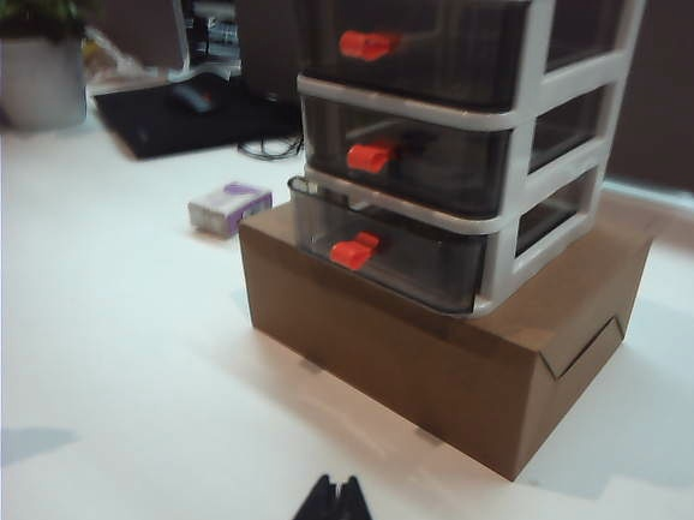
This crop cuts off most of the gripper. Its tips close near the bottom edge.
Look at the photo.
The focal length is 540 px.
Along the gripper's pointing direction, how far is the fingertip plane from the red handle at x=369, y=47?
0.200 m
How much more must the gripper move forward for its fingers to be level with the drawer at x=447, y=168?
0.182 m
Should the hand be moved left or right to match up with the drawer at x=447, y=168?
right
